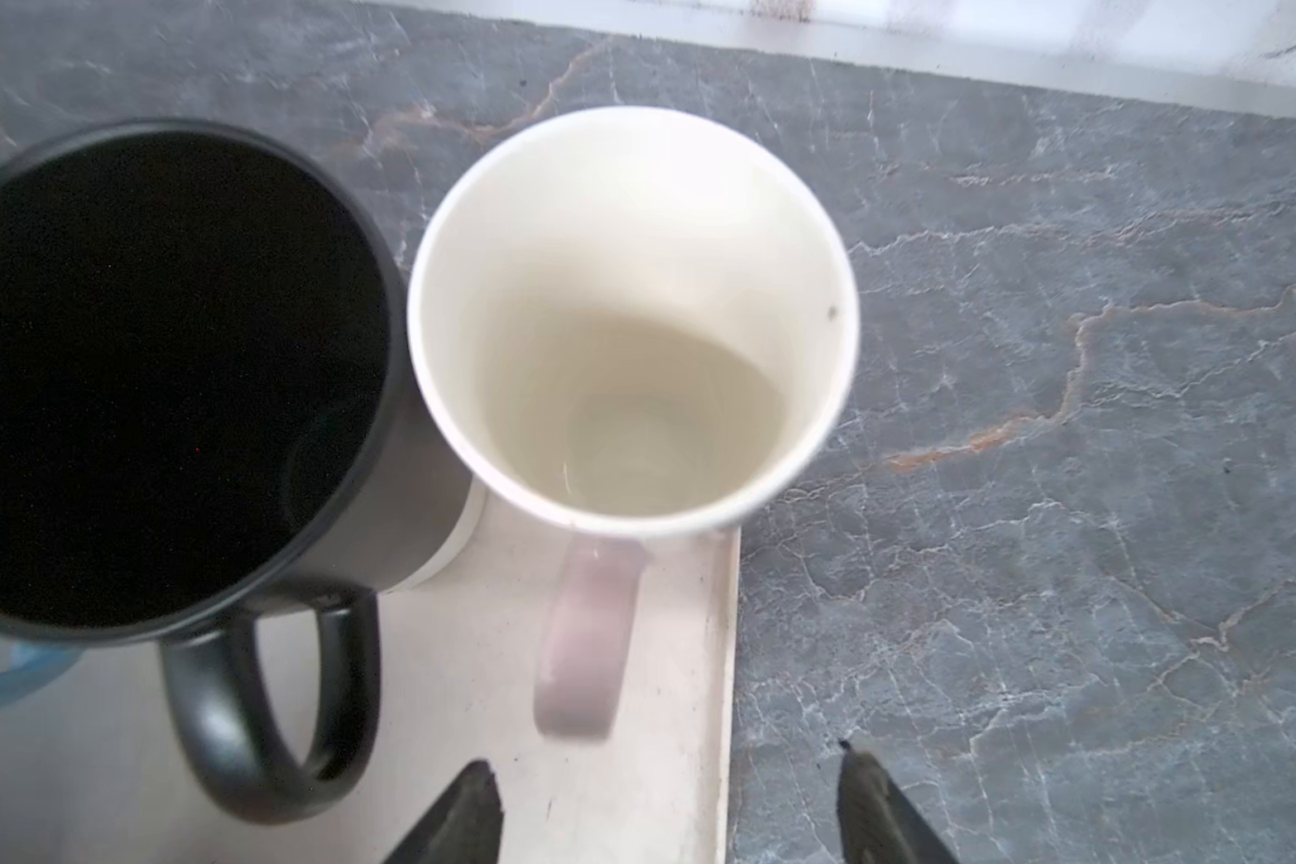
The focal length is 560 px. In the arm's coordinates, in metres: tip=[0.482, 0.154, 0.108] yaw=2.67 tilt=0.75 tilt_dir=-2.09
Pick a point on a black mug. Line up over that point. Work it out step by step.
Black mug: pixel (127, 376)
Where the gripper would land: (648, 725)
Gap right in the image ≈ -0.118 m
Gap up in the image ≈ 0.078 m
Image right, in the arm's axes = (cos(yaw), sin(yaw)) = (cos(2.67), sin(2.67)) = (-0.891, 0.454)
Image up, in the arm's axes = (-sin(yaw), cos(yaw)) = (-0.454, -0.891)
Move = gap right * image right + gap up * image up = -0.118 * (-0.891, 0.454) + 0.078 * (-0.454, -0.891) = (0.070, -0.123) m
New position = tip + move = (0.482, 0.154) + (0.070, -0.123) = (0.552, 0.031) m
Length of the move = sqrt(0.070^2 + (-0.123)^2) = 0.142 m
Already lined up (within 0.02 m)? 0.142 >= 0.02, so no
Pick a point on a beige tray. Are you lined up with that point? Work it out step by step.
Beige tray: pixel (624, 814)
Where the gripper would land: (648, 725)
Gap right in the image ≈ -0.008 m
Gap up in the image ≈ -0.024 m
Image right, in the arm's axes = (cos(yaw), sin(yaw)) = (cos(2.67), sin(2.67)) = (-0.891, 0.454)
Image up, in the arm's axes = (-sin(yaw), cos(yaw)) = (-0.454, -0.891)
Move = gap right * image right + gap up * image up = -0.008 * (-0.891, 0.454) + (-0.024) * (-0.454, -0.891) = (0.018, 0.018) m
New position = tip + move = (0.482, 0.154) + (0.018, 0.018) = (0.500, 0.172) m
Length of the move = sqrt(0.018^2 + 0.018^2) = 0.025 m
Lined up (within 0.02 m)? 0.025 >= 0.02, so no
